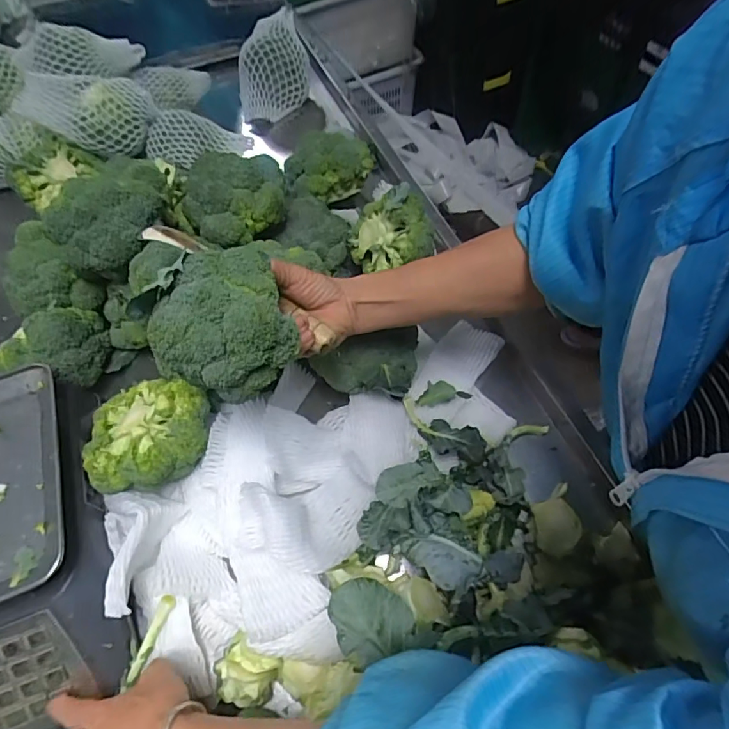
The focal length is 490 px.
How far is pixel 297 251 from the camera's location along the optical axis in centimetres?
60.3

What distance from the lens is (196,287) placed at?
348 millimetres

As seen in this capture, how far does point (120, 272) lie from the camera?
0.56 m

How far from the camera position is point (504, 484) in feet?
1.74

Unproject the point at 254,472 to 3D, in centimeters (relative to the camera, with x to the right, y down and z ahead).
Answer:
(-11.1, 10.9, 49.8)

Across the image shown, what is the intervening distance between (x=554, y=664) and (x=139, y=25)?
109.1 centimetres

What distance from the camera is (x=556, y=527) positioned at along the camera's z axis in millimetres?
477

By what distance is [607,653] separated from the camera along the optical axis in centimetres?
43.4

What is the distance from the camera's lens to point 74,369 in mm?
575

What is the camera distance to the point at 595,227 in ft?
1.14

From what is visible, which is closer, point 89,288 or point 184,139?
point 89,288

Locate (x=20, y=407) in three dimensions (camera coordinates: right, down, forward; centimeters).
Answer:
(-36.2, 4.5, 51.8)

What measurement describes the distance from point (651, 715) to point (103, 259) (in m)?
0.58

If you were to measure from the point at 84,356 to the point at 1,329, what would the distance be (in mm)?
206

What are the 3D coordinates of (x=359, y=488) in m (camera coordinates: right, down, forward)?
(-0.005, 0.128, 0.511)

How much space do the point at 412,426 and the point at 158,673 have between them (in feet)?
1.07

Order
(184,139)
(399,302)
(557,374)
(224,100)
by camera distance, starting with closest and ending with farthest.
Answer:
(399,302) → (184,139) → (224,100) → (557,374)

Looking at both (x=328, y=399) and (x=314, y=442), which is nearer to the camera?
(x=314, y=442)

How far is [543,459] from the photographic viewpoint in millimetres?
552

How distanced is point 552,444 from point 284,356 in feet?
1.13

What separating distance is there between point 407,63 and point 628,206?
5.934 ft

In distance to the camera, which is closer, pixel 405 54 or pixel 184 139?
pixel 184 139

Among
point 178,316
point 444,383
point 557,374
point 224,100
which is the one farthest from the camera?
point 557,374
